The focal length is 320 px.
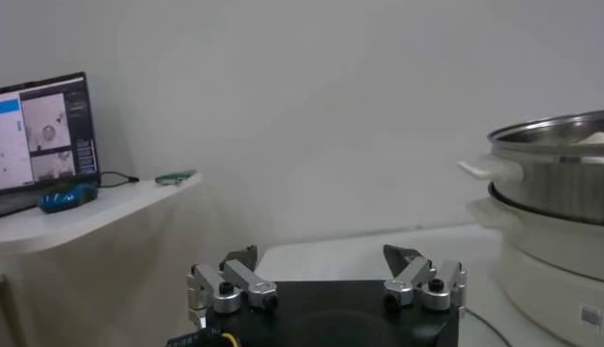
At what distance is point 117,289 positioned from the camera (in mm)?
844

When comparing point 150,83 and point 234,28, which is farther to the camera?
point 150,83

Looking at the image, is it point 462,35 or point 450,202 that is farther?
point 450,202

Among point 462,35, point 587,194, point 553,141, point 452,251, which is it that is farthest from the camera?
point 462,35

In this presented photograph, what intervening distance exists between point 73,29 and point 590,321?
1046 mm

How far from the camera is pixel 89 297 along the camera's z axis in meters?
0.86

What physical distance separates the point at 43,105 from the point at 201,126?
34.8 centimetres

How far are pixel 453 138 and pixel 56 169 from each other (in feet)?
2.84

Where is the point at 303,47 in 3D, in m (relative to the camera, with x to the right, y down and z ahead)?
(0.003, -0.266, 0.669)

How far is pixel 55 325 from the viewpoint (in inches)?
35.15

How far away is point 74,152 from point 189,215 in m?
0.28

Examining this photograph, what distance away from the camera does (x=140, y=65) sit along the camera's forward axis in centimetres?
73.3

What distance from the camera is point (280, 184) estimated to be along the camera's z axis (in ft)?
2.40

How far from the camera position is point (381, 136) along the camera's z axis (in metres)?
0.68

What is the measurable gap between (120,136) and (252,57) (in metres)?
0.38

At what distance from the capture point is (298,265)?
62.3cm

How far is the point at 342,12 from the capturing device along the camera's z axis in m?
0.64

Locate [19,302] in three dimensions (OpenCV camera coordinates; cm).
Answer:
(-80.3, 36.6, 89.6)

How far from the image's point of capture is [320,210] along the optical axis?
0.73 m

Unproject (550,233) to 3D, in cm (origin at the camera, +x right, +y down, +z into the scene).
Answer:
(25.3, 6.1, 31.5)

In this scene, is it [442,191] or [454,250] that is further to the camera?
[442,191]

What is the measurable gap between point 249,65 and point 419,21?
0.36 meters

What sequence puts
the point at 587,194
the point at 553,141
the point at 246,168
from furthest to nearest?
the point at 246,168, the point at 553,141, the point at 587,194
